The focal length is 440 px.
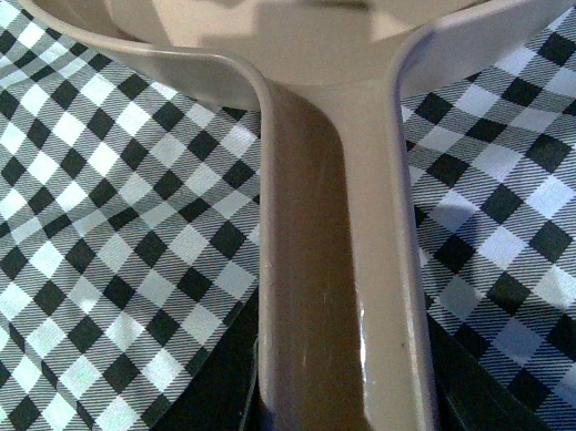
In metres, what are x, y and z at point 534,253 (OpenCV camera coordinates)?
(0.075, 0.011, 0.134)

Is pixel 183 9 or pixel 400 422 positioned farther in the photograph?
pixel 183 9

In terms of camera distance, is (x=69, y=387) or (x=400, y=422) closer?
(x=400, y=422)

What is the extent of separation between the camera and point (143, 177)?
17.1 cm

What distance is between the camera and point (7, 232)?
18.0 cm

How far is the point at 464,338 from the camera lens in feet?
0.44

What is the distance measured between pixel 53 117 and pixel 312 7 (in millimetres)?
116

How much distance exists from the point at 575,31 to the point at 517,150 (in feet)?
0.16

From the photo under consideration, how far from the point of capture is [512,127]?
0.14 meters

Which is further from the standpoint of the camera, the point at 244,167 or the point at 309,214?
the point at 244,167

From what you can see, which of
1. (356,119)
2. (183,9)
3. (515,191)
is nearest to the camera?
(356,119)

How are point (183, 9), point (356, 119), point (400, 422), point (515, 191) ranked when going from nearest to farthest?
1. point (400, 422)
2. point (356, 119)
3. point (515, 191)
4. point (183, 9)

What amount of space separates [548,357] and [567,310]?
0.58 inches

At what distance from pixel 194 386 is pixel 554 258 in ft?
0.38

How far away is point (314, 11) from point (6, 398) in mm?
184

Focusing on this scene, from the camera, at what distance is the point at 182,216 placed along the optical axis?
0.16 metres

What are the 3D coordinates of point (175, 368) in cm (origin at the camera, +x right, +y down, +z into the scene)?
(-3.8, 5.2, 15.2)

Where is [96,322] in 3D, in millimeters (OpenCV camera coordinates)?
(-70, 39, 162)

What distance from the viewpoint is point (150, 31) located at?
167 mm

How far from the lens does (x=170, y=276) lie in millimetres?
159

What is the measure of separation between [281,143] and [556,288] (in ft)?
0.33

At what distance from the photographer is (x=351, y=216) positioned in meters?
0.09

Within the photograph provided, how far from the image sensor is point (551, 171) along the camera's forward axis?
135mm
